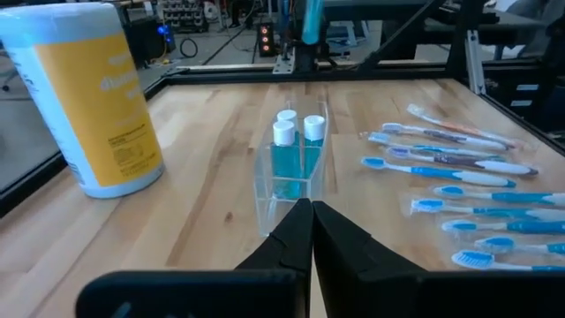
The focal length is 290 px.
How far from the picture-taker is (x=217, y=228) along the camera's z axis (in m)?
0.337

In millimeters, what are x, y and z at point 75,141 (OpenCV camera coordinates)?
(-244, -22, 329)

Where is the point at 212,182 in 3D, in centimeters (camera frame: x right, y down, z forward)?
(-10.3, 3.1, 40.5)

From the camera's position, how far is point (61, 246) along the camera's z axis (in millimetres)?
329

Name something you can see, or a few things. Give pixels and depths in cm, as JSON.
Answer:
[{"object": "station", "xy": [297, 168], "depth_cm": 33.5}]

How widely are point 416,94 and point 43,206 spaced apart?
2.295 ft

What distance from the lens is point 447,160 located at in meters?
0.409

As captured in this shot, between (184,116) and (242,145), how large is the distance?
0.193m

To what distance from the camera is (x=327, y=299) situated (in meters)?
0.082

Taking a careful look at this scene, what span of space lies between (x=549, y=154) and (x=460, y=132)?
11.7 cm

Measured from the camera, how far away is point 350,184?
1.275ft

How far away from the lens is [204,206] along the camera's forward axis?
0.367 meters

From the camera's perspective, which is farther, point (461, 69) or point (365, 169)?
point (461, 69)

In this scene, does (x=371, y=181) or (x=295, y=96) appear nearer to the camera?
(x=371, y=181)

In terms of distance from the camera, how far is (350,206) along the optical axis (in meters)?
0.354

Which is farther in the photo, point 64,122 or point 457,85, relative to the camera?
point 457,85

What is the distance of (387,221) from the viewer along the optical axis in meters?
0.332

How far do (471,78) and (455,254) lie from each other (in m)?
0.482
